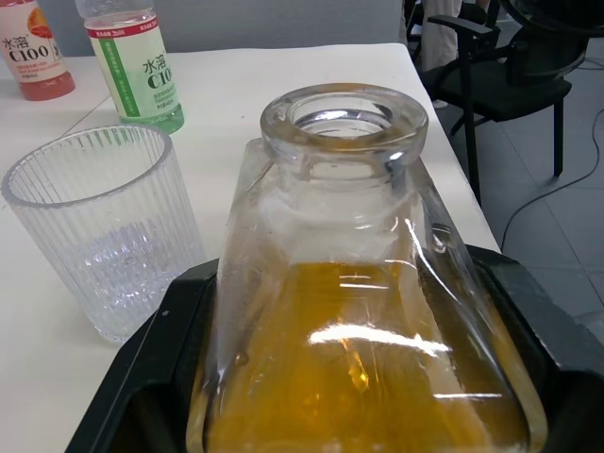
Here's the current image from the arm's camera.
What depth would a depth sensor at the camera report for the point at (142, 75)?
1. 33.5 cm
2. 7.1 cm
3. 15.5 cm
1
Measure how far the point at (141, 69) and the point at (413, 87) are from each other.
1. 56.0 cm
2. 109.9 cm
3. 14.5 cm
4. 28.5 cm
4
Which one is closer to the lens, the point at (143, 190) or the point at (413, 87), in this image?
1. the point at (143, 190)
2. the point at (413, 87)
1
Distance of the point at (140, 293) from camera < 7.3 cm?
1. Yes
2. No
2
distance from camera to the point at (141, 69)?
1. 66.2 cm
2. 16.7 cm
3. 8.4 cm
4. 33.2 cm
4
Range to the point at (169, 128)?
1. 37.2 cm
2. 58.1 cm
1
